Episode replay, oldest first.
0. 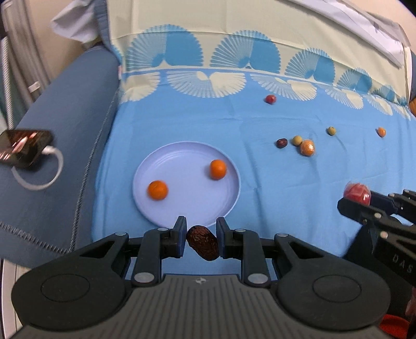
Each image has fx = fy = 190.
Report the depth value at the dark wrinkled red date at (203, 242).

Around 13.0 cm.

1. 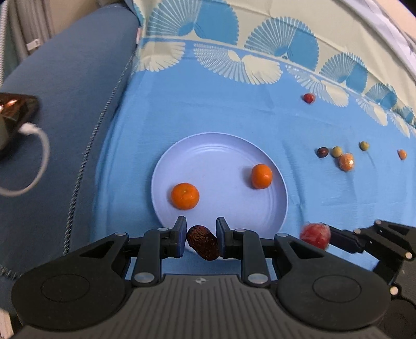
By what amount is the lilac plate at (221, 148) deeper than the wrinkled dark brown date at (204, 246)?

Looks like 18.6 cm.

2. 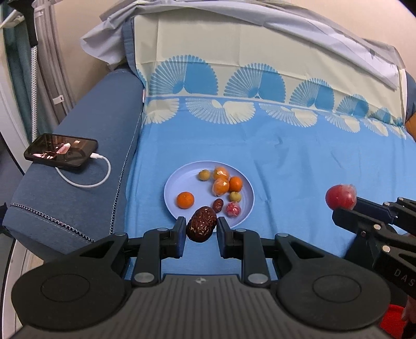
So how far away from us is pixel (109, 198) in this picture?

That's 33.5 cm.

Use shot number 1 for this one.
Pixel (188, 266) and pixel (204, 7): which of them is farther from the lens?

That would be pixel (204, 7).

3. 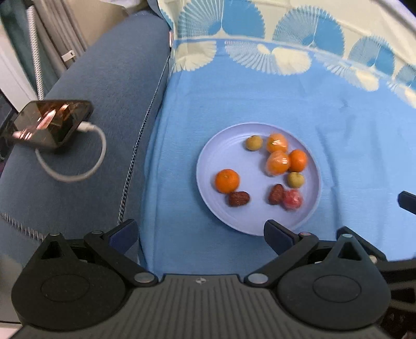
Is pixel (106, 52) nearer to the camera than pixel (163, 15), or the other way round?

Pixel (106, 52) is closer to the camera.

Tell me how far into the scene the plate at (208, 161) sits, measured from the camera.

Looks like 30.9 cm.

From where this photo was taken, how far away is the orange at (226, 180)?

Its depth is about 27.6 cm.

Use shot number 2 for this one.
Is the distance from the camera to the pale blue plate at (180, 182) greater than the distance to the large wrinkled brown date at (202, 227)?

Yes

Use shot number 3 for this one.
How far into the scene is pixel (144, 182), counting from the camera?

I'd estimate 30.3 cm.

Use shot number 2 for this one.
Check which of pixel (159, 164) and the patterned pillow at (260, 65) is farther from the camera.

The patterned pillow at (260, 65) is the farther one.

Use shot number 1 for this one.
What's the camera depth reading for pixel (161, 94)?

The depth is 38.4 cm.

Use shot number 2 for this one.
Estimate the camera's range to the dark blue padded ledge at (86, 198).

Close to 26.8 cm.

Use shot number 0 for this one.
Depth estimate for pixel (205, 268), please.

Maybe 28.3 cm.

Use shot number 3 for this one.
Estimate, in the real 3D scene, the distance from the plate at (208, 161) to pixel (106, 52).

Approximately 30.1 cm.

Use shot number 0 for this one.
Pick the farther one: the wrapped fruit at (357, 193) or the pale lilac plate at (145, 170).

It would be the pale lilac plate.

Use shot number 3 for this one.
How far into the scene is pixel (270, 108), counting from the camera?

It's about 38.1 cm away.

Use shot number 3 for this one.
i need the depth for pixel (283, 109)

Maybe 37.5 cm.

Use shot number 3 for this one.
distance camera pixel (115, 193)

That's 23.5 cm.

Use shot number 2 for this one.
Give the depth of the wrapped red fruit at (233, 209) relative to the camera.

38.6 cm from the camera.

